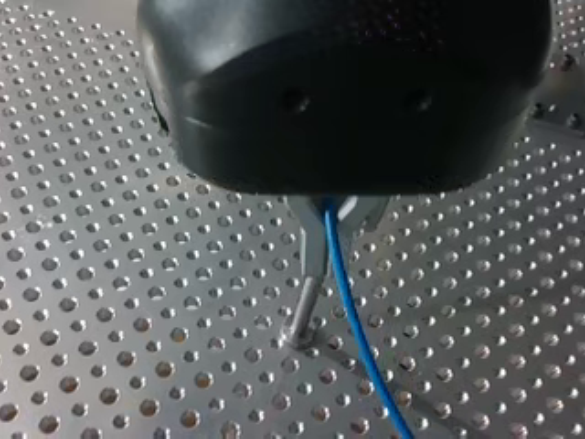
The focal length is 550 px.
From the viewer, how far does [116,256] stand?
311mm

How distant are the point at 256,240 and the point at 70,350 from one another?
0.119 m

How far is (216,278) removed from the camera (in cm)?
31.2

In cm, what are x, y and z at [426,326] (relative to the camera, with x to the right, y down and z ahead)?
(7.6, 6.0, 31.3)

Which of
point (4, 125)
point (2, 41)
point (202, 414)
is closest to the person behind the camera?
point (202, 414)

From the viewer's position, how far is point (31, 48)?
409 mm

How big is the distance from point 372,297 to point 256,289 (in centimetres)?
6.6

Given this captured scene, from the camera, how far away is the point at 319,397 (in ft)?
0.912

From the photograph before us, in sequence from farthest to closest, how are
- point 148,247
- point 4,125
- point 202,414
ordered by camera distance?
point 4,125
point 148,247
point 202,414

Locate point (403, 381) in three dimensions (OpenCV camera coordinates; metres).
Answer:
(0.058, 0.085, 0.290)

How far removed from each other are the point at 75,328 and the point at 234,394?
0.090 m

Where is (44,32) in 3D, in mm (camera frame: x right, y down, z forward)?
(-187, -141, 423)

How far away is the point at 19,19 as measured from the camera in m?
0.428

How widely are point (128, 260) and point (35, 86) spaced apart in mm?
161

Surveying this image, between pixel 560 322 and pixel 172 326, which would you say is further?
pixel 560 322

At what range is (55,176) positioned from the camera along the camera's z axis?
340mm

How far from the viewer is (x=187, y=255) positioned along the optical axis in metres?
0.321

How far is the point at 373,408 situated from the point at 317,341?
45 millimetres

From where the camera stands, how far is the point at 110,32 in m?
0.435

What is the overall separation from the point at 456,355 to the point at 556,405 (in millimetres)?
56

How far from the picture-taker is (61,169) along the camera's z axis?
0.345m

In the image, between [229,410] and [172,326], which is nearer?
[229,410]

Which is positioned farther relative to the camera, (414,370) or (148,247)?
(148,247)
